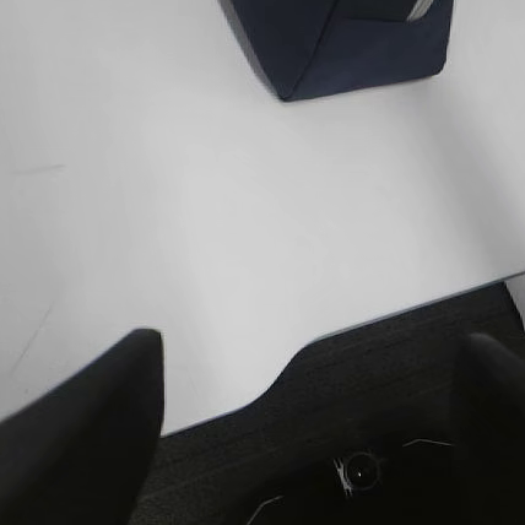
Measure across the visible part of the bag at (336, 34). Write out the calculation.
Real size ~ 15.6 cm
Opposite edges: (234, 34), (449, 34)
Apparent size = 449 - 234 = 215 px
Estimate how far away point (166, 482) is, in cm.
104.0
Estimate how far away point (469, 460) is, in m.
0.110
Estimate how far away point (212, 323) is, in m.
0.367
